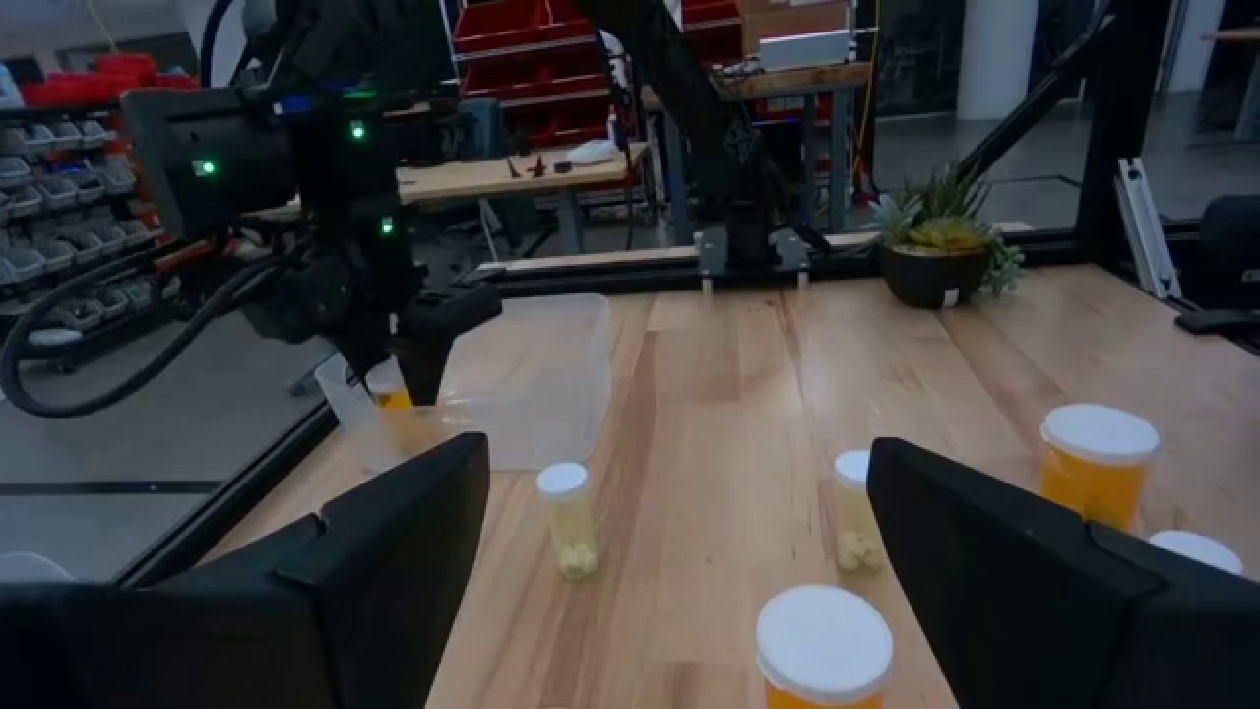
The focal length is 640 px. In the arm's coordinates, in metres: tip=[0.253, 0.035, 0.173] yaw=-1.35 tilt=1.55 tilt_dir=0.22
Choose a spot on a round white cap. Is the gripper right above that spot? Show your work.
Round white cap: pixel (562, 479)
Spot straight below the gripper: below the picture
Error right in the picture: about -0.061 m
Error up in the picture: about 0.188 m
Picture right, in the arm's axes = (cos(yaw), sin(yaw)) = (cos(-1.35), sin(-1.35)) = (0.219, -0.976)
Picture up, in the arm's axes = (-sin(yaw), cos(yaw)) = (0.976, 0.219)
Move = error right * picture right + error up * picture up = -0.061 * (0.219, -0.976) + 0.188 * (0.976, 0.219) = (0.170, 0.101) m
Goal = tip + move = (0.253, 0.035) + (0.170, 0.101) = (0.423, 0.136) m
Distance to move = sqrt(0.170^2 + 0.101^2) = 0.198 m
Lined up (within 0.02 m)? 0.198 >= 0.02, so no
